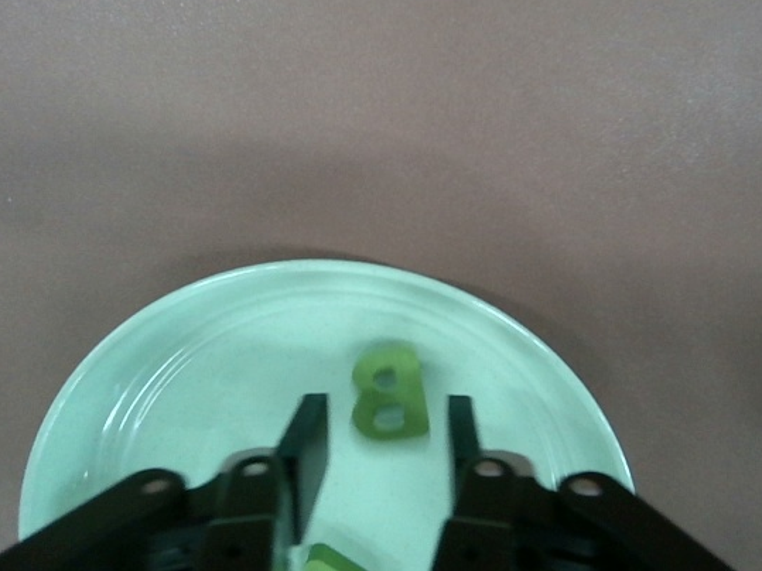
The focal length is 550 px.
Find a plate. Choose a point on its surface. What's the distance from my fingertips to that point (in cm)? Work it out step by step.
Where the fingertips would meet: pixel (385, 446), depth ≈ 16.4 cm
Plate: pixel (200, 380), depth ≈ 18.6 cm
Ahead = object depth − fingertip depth = 18.6 − 16.4 = 2.2 cm
Right of the fingertips ≈ -6.5 cm
Down from the fingertips ≈ -1.4 cm
Straight-line distance = √(ahead² + right² + down²) = √(2.2² + (-6.5)² + (-1.4)²) = 7.0 cm
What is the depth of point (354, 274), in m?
0.159
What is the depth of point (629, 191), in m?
0.180
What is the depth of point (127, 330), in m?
0.161
